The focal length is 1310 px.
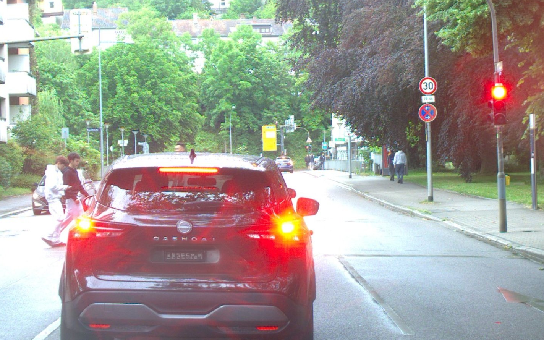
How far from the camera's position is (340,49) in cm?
6194

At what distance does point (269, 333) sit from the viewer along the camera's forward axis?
8.82 m

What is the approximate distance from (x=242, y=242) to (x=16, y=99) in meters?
61.1

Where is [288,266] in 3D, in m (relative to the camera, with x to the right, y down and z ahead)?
(0.11, 0.65, 8.87)

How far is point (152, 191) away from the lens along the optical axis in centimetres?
881

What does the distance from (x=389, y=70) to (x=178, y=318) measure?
46053 mm

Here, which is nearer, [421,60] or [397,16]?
[421,60]

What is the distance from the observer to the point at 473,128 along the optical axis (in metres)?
56.9

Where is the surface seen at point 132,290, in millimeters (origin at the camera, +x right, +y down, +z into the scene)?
(-938, 806, 8779)

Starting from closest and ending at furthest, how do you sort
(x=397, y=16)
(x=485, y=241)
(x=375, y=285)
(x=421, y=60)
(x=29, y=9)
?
(x=375, y=285) → (x=485, y=241) → (x=421, y=60) → (x=397, y=16) → (x=29, y=9)

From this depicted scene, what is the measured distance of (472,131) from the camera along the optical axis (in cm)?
5650

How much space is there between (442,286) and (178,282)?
27.5 feet

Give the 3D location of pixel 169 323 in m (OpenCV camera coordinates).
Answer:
(-0.68, 1.01, 8.69)

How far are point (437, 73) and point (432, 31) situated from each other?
439 cm

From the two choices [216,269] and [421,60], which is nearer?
[216,269]

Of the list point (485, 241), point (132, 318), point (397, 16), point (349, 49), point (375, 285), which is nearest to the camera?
point (132, 318)

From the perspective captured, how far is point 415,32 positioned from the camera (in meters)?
52.0

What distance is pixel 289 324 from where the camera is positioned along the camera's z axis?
28.9 ft

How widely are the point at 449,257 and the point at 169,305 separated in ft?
44.0

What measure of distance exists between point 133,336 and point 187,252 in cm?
67

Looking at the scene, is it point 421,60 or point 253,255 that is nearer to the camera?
point 253,255

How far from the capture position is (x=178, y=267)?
878 centimetres

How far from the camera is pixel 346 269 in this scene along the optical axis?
756 inches
